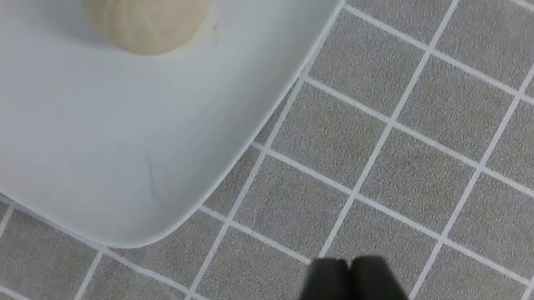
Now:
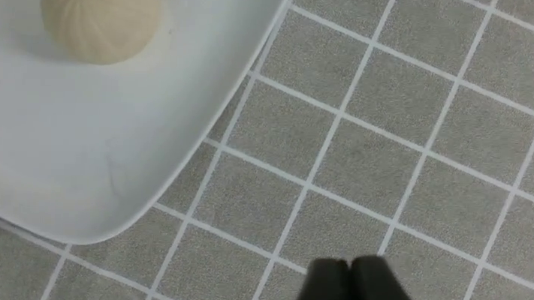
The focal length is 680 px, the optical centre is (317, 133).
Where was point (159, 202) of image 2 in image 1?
[200, 202]
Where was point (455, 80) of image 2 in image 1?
[516, 95]
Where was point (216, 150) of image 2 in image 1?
[260, 153]
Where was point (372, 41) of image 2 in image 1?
[430, 48]
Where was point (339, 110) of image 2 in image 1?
[391, 119]
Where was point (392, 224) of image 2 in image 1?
[440, 240]
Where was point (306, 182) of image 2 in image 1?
[353, 191]
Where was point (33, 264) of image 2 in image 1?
[69, 257]
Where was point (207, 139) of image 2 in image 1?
[253, 143]
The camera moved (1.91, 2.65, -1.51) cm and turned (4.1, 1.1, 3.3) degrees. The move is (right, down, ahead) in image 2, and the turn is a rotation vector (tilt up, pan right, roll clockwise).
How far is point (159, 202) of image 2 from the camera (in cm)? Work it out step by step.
Same point in image 1: (200, 202)
Lens distortion: small
With the camera's turn undone = (200, 202) rotated by (-4.1, -1.1, -3.3) degrees = (191, 259)
Disparity in y = 259 - 202 = 57 px
Pixels from centre = 259 - 133 = 126 px
Depth = (focal length * move down - pixels from centre * move ahead) / disparity = (680 * 2.65 - 126 * (-1.51)) / 57 = (1802 - (-190.26)) / 57 = 1992.26 / 57 = 35.0 cm
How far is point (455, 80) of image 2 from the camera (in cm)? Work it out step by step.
Same point in image 1: (516, 95)
Lens distortion: small
With the camera's turn undone = (516, 95) rotated by (-4.1, -1.1, -3.3) degrees = (500, 133)
Disparity in y = 133 - 80 = 53 px
Pixels from centre = 133 - 133 = 0 px
Depth = (focal length * move down - pixels from centre * move ahead) / disparity = (680 * 2.65 - 0 * (-1.51)) / 53 = (1802 - 0) / 53 = 1802 / 53 = 34.0 cm
